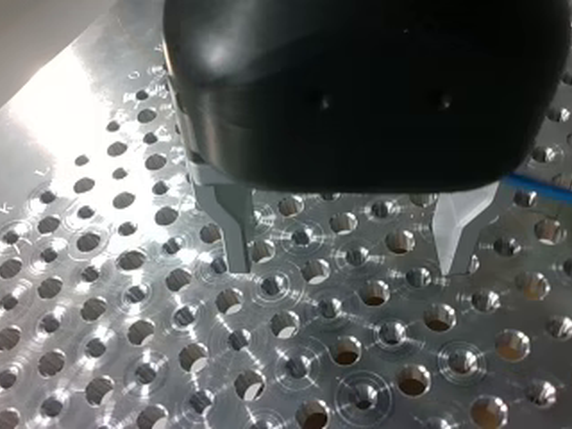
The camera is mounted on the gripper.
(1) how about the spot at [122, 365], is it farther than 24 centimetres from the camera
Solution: no
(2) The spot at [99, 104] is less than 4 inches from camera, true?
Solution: no
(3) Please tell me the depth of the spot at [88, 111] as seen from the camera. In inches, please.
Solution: approx. 9.5 inches
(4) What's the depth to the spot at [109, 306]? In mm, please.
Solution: approx. 178 millimetres
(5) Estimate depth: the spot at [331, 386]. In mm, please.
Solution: approx. 148 millimetres
